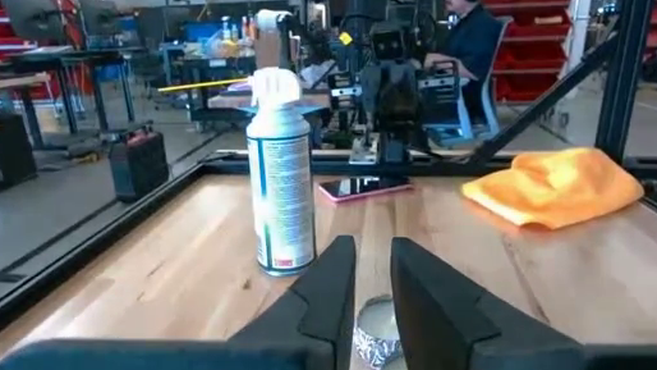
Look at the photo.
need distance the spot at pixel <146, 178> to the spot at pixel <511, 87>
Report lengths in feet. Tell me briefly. That's roughly 12.6 feet.
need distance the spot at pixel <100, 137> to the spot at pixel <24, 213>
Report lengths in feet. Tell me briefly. That's roughly 4.9 feet.
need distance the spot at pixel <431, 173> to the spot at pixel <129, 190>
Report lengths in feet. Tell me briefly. That's roughly 8.4 feet.
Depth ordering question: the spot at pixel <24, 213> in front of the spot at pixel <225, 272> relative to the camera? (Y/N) N
